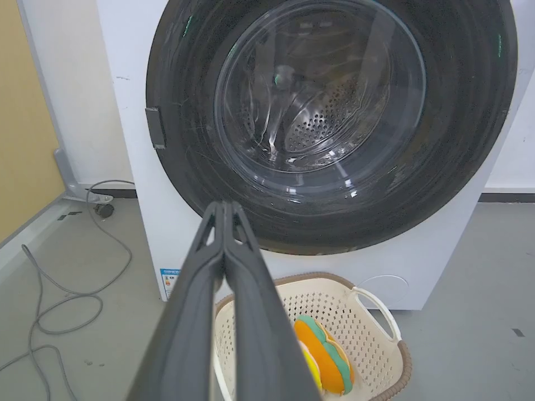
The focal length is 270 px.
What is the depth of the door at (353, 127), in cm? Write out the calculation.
Real size ≈ 49.3 cm
Edges: (149, 127), (501, 127)
Apparent size = 501 - 149 = 352 px
Depth = focal length · real size / apparent size = 270 · 49.3 / 352 = 37.8 cm
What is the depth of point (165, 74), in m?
0.374
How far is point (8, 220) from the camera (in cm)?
85.3
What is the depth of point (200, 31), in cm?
34.8
